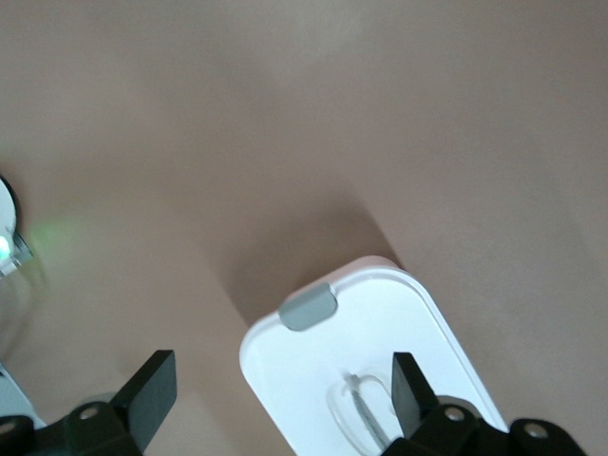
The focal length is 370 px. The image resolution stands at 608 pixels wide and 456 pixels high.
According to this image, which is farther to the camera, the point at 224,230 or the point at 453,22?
the point at 224,230

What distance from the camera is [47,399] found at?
653 mm

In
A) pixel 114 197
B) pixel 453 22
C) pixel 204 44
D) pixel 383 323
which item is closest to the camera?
pixel 383 323

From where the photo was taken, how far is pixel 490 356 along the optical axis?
534 millimetres

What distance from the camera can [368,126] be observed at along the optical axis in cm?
48.9

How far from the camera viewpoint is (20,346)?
0.64 meters

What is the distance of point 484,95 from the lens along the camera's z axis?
1.519 feet

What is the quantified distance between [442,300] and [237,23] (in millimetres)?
471

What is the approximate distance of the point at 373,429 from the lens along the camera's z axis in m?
0.42

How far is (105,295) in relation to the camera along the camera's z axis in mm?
594

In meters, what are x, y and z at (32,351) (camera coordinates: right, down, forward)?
(-0.478, 0.207, 0.636)

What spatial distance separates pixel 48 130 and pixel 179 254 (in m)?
0.27

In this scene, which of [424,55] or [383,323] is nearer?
[383,323]

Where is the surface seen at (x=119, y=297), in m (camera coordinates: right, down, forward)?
(-0.303, 0.106, 0.591)

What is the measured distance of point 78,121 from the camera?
21.14 inches

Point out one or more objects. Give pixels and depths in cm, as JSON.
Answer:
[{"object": "lid", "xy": [400, 313], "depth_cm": 38.5}]

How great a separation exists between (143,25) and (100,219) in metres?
0.29

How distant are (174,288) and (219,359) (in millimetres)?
136
